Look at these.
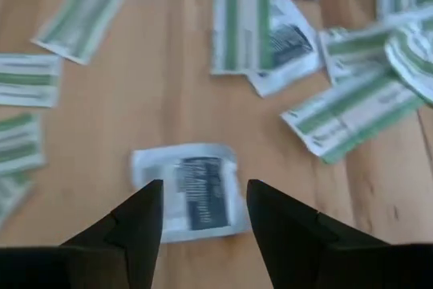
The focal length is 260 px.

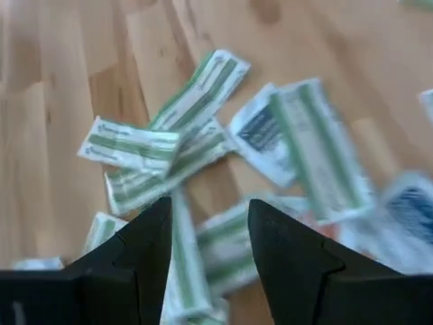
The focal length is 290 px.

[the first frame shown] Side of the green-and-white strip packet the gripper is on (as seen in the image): right
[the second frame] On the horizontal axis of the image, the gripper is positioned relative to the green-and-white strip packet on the left.
